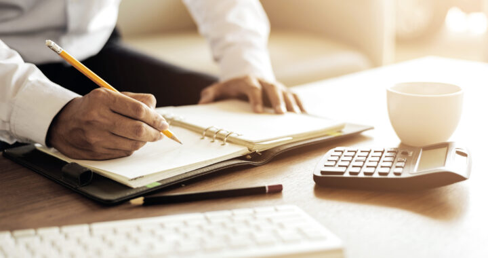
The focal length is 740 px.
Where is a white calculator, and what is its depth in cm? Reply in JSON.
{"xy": [393, 168], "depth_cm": 70.2}
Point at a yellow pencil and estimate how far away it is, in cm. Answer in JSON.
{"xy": [92, 76], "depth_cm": 77.0}
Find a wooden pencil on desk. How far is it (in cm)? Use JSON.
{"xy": [206, 195], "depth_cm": 68.4}
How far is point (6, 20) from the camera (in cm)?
103.3
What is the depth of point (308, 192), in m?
0.70
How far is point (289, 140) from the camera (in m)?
0.80
